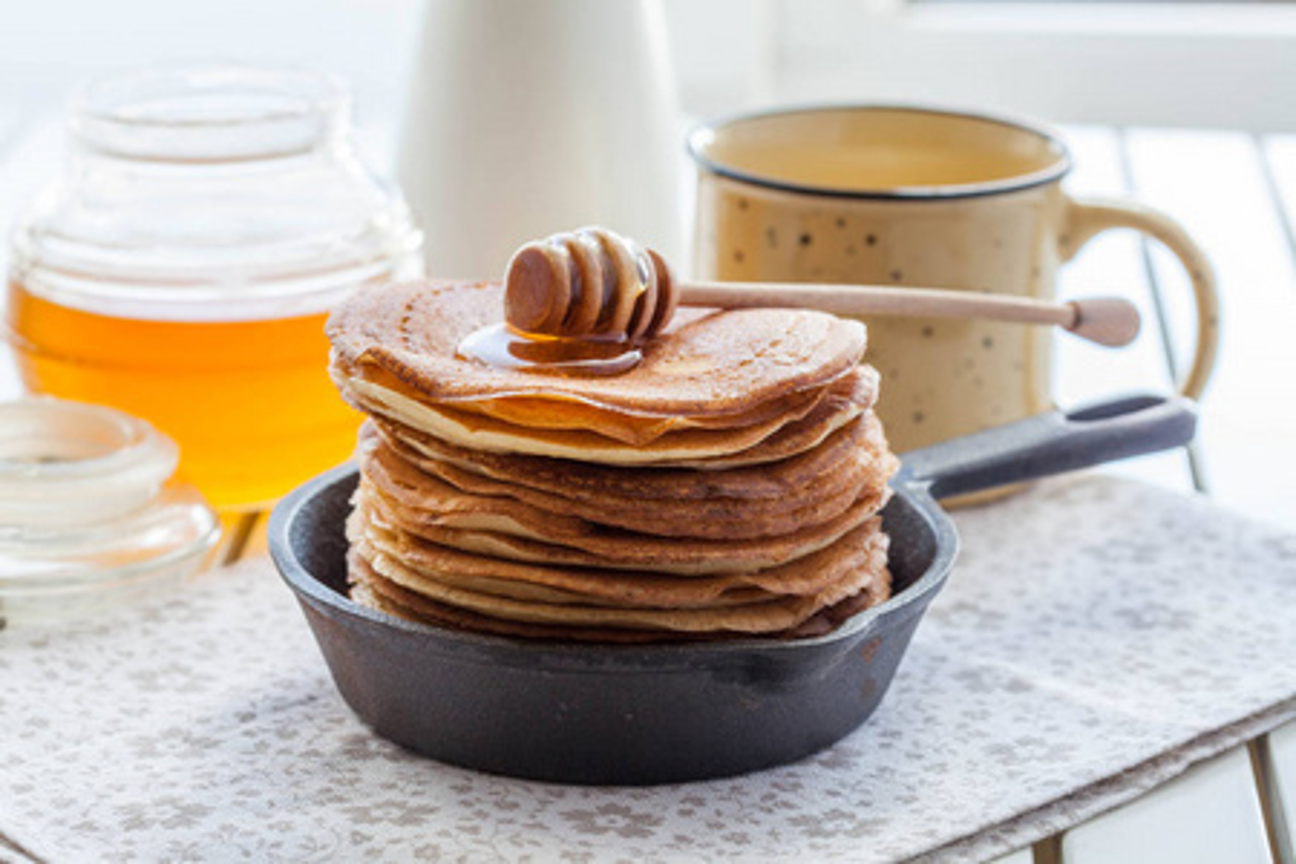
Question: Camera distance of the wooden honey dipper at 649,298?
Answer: 0.682 metres.

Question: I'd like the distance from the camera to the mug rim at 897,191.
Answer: 0.785 metres.

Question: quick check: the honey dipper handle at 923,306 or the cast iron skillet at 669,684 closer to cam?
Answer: The cast iron skillet.

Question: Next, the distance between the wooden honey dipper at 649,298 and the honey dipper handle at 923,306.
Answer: 0.104 metres.

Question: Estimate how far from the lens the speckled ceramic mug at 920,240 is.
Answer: 0.791 metres.

